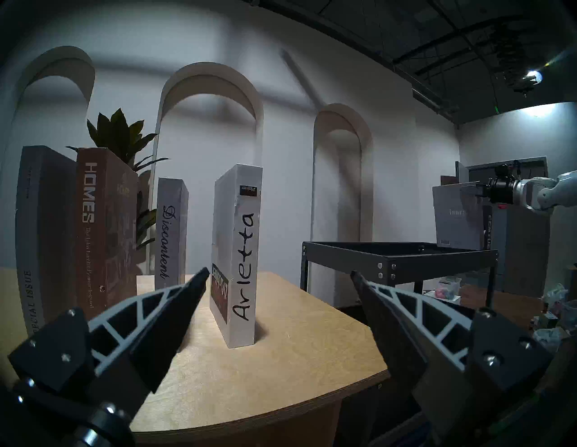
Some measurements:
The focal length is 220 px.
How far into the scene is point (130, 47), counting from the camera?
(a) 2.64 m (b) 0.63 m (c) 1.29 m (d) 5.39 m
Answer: c
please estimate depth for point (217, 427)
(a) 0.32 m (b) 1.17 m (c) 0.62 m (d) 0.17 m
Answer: d
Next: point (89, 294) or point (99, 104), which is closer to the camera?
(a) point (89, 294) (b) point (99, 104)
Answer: a
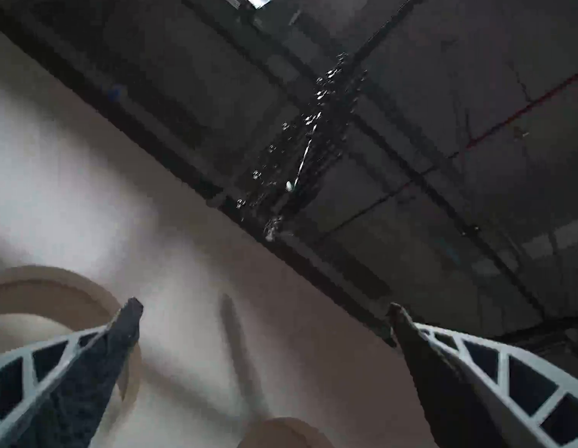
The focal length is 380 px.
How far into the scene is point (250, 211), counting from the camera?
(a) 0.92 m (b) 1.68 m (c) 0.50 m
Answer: a
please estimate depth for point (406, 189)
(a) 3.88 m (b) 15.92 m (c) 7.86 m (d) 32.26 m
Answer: a
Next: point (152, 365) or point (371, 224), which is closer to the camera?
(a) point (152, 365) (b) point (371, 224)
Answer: a
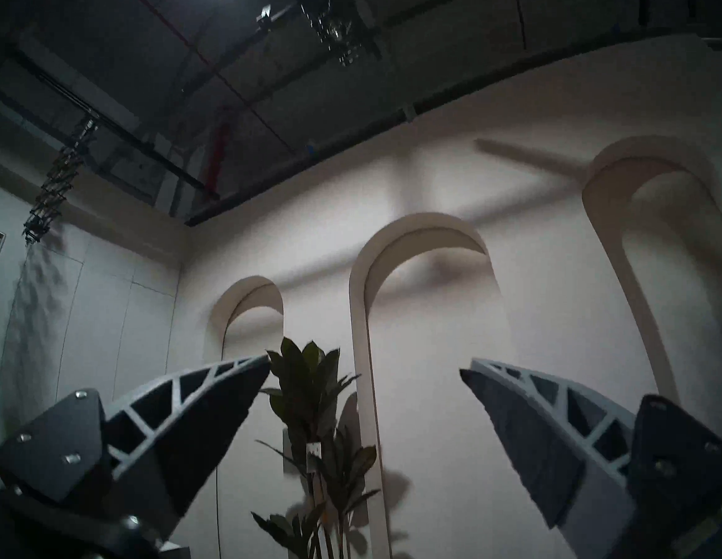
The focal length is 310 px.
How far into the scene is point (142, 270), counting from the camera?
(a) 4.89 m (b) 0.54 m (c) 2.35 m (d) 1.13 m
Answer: c
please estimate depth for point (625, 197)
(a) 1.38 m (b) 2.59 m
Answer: a
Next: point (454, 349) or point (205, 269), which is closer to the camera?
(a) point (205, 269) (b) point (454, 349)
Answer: b
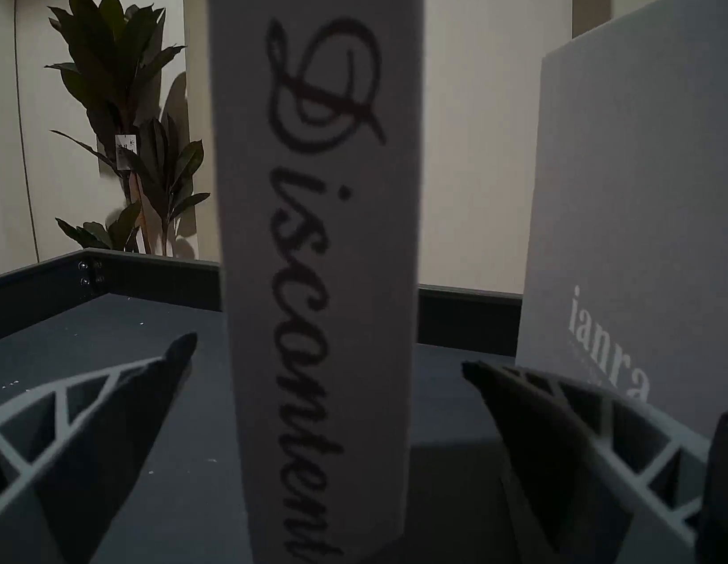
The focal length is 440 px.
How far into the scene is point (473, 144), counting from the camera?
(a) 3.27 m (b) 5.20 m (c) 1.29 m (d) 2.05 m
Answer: c
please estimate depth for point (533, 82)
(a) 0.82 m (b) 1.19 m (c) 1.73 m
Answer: b
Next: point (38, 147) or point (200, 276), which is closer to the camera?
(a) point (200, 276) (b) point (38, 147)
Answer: a
